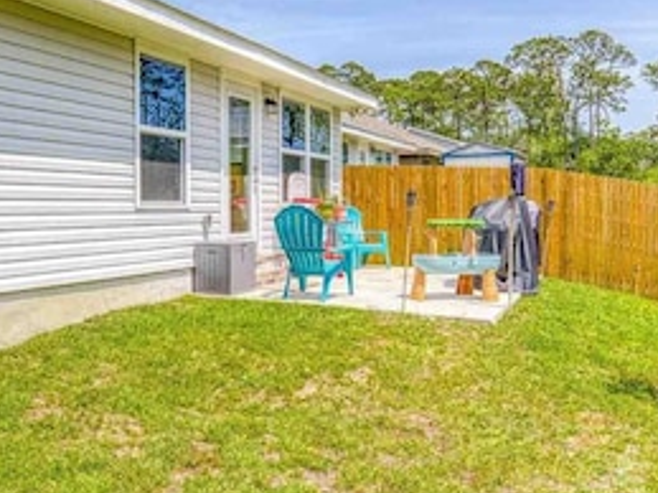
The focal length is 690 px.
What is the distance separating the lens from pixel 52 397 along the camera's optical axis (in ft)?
14.5

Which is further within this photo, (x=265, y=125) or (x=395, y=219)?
(x=395, y=219)

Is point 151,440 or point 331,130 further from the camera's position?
point 331,130

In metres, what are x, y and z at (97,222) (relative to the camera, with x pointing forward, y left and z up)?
(6.22, 2.16, 0.23)

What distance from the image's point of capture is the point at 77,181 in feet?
19.6

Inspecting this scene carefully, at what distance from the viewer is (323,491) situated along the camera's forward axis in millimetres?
3559

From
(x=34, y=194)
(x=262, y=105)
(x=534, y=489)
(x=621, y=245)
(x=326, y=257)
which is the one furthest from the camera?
(x=621, y=245)

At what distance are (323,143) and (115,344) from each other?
6256mm

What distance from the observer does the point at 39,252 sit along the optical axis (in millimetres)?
5589

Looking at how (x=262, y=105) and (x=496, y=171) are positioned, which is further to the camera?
(x=496, y=171)

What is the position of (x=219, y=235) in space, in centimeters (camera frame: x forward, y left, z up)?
(802, 131, 15)

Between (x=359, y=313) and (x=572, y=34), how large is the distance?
3244cm

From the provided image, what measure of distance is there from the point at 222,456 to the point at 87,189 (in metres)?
3.25

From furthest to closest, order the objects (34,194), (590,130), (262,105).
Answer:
(590,130) → (262,105) → (34,194)

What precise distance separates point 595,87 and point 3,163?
3437 centimetres

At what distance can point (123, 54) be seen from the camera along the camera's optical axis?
6455 millimetres

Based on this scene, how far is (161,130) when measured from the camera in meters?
7.03

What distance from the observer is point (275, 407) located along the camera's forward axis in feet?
14.6

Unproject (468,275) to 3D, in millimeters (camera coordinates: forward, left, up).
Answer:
(7985, -1525, -298)

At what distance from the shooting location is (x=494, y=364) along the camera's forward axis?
5320mm

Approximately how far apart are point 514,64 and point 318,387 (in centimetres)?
3412

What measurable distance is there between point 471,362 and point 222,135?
416 centimetres

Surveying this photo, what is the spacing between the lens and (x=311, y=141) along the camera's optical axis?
10.5m
